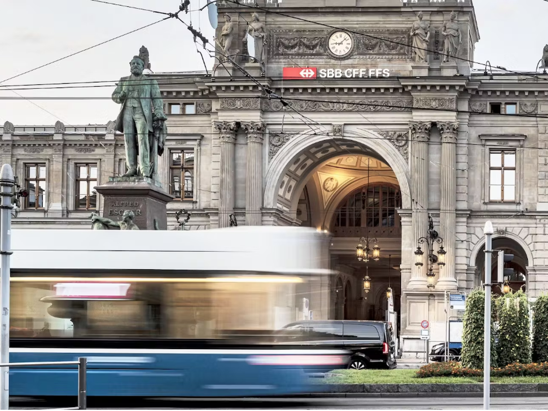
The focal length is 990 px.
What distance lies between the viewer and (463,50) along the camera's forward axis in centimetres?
5087

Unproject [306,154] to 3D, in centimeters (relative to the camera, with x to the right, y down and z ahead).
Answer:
(175, -273, 5297)

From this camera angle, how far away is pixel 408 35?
5037cm

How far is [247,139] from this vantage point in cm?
5151

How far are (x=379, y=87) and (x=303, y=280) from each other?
108ft

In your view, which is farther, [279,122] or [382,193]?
[382,193]

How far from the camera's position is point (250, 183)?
51.4 meters

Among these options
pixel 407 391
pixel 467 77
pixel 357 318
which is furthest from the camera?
pixel 357 318

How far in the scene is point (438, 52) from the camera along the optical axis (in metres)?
46.3

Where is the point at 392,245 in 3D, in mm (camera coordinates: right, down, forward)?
(8174, 2770, 68208)

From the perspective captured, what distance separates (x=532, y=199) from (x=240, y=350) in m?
36.2

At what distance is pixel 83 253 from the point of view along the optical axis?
18.7 m

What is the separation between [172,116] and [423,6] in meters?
14.5

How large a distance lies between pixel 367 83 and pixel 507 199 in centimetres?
952

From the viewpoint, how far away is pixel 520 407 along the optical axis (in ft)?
68.9

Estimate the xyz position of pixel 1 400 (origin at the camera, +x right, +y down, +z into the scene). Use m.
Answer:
(-4.12, 2.95, 15.23)

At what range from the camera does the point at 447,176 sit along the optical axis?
164ft

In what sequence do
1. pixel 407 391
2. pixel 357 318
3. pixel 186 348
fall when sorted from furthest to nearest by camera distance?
pixel 357 318 → pixel 407 391 → pixel 186 348

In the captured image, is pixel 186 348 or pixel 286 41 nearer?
pixel 186 348

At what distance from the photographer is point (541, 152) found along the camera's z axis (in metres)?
50.5

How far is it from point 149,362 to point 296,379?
2701mm

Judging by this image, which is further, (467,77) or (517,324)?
(467,77)

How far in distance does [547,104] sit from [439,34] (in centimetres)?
655
